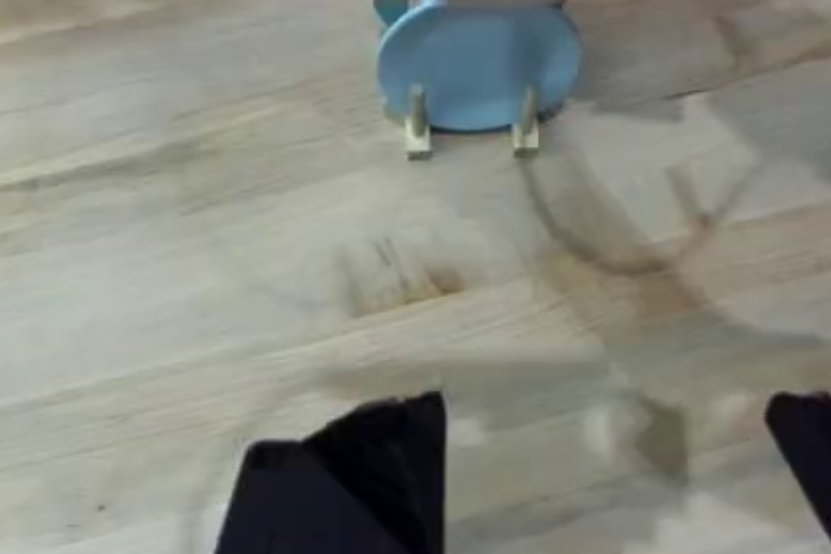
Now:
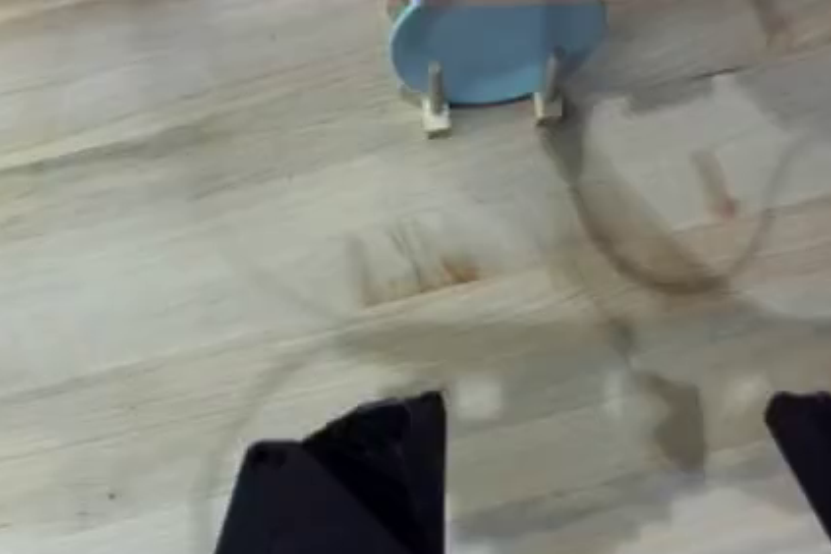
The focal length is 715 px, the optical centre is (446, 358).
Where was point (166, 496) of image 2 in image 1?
[155, 506]
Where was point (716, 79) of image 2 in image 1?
[686, 99]
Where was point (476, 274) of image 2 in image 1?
[460, 285]
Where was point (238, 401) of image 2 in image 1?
[228, 411]
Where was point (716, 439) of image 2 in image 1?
[694, 444]
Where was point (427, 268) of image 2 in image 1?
[413, 279]
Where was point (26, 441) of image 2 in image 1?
[15, 453]
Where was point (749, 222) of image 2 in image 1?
[721, 235]
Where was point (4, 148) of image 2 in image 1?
out of view
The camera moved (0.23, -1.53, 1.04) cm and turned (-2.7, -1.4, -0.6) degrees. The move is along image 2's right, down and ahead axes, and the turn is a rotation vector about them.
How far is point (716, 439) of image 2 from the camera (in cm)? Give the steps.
Match in image 1: (694, 444)
Lens distortion: small
Without the rotation = (694, 444) rotated by (2.7, 1.4, 0.6) degrees = (712, 413)
Disparity in y = 413 - 439 = -26 px
Pixels from centre = 413 - 358 = 55 px
Depth = (focal length * move down - pixels from centre * move ahead) / disparity = (715 * (-1.53) - 55 * 1.04) / (-26) = (-1093.95 - 57.2) / (-26) = -1151.15 / (-26) = 44.3 cm
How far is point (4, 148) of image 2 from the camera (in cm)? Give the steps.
Match in image 1: out of view, so can't triangulate
Estimated depth ~ 44.5 cm
